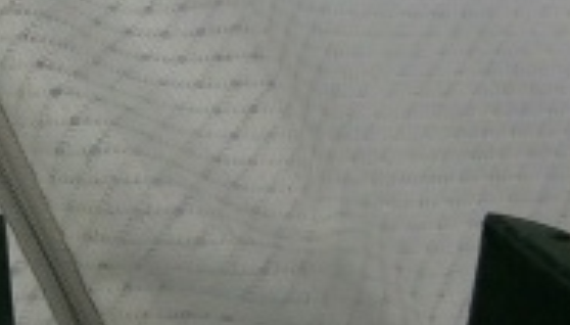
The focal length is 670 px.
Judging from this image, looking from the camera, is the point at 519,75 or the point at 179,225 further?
the point at 519,75

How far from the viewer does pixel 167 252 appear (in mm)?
134

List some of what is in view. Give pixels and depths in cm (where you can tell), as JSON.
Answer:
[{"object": "mesh bag", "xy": [396, 47]}, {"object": "zipper", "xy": [32, 216], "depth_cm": 13.3}]

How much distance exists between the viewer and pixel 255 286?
0.139 metres

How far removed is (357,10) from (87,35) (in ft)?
0.226

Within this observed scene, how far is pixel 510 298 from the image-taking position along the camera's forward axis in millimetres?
88

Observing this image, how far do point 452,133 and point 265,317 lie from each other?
0.222 feet

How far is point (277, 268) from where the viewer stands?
5.58 inches

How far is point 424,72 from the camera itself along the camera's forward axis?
0.575 feet

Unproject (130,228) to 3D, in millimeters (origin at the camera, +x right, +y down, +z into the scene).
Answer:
(-32, 13, 133)

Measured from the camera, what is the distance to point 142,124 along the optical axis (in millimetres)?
143

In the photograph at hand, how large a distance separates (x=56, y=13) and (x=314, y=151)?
6.6cm

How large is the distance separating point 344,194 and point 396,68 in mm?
37

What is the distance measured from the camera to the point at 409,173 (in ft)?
0.540

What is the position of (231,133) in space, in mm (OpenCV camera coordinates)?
(-13, -6, 152)

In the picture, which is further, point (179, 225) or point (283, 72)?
point (283, 72)

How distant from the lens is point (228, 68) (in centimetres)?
15.9

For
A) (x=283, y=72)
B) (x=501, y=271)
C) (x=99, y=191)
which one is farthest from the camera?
(x=283, y=72)
